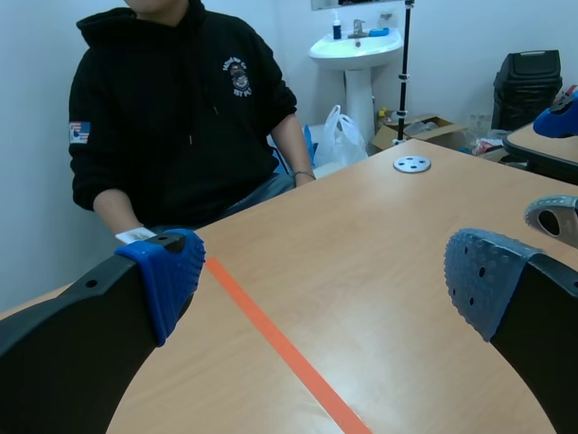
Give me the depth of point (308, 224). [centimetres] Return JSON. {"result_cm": 64}
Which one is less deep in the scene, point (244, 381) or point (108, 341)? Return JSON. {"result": "point (108, 341)"}
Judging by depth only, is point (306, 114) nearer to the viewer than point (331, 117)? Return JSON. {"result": false}
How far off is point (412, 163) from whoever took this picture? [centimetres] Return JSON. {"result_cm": 80}
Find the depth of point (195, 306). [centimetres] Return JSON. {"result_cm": 50}
